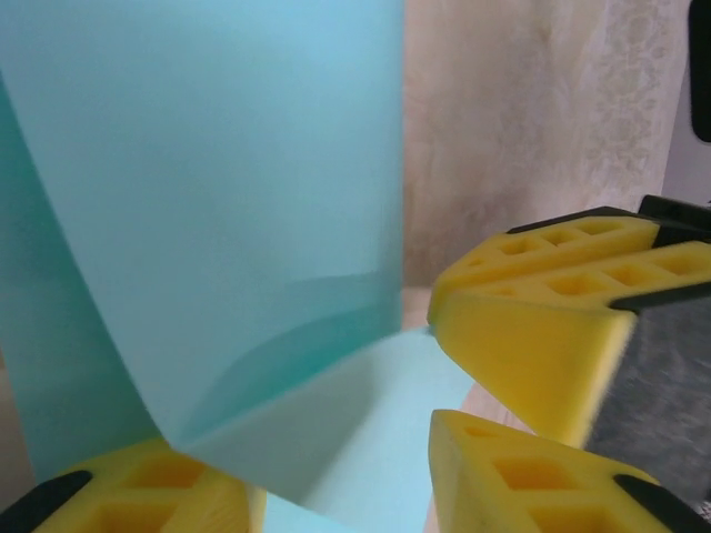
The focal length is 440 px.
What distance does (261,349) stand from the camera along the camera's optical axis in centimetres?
10.0

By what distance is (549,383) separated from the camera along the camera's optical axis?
0.269 ft

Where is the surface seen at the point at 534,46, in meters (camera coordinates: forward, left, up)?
(0.176, -0.076, 0.091)

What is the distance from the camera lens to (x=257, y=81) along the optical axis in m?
0.087

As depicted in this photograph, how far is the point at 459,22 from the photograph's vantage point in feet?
0.441

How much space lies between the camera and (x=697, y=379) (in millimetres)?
77

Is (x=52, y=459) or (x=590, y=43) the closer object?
(x=52, y=459)

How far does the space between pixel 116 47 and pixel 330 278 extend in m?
0.066

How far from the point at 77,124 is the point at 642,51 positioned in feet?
1.228

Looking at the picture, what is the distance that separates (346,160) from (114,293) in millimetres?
61

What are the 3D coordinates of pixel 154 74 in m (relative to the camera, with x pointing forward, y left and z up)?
(0.072, 0.032, 0.033)

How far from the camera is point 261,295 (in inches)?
3.82

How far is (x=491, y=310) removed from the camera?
8.8 centimetres

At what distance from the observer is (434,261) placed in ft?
0.484

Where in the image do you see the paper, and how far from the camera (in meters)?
[222, 200], 0.086 meters

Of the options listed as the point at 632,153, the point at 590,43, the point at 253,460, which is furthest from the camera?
the point at 632,153

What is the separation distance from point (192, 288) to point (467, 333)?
57 mm

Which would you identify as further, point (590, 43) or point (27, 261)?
point (590, 43)
